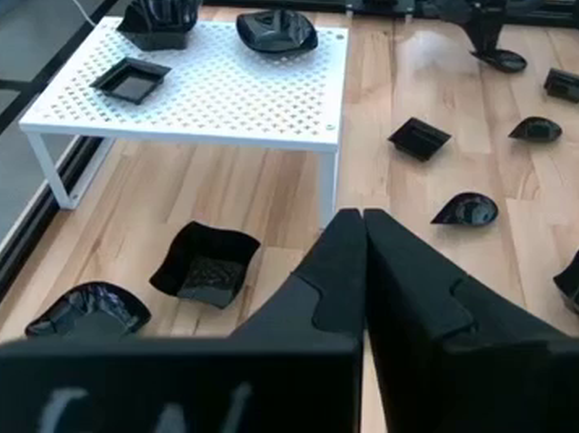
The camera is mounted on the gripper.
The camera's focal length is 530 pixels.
Tell me how wide the black square-ish plate seen at column 203, row 270 is. Report lengths in centimetres. Just the number.

8.3

Give me the range from the camera to the black square-ish plate seen at column 203, row 270. Report lengths in centimetres. Just the number.

53.2

The small black plate seen at column 135, row 77 — depth? Report lengths in centimetres. Just the number.

55.5

